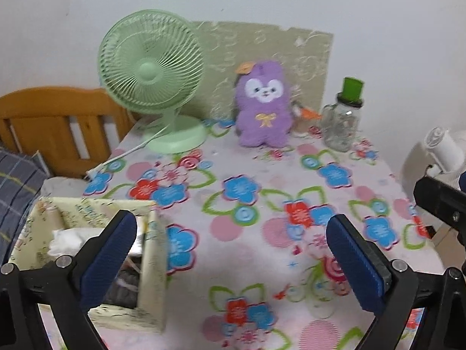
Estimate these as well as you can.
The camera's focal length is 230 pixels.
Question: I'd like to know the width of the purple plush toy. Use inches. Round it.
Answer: about 5in

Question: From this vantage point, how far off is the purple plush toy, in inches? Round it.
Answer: about 21in

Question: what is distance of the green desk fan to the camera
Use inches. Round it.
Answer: about 15in

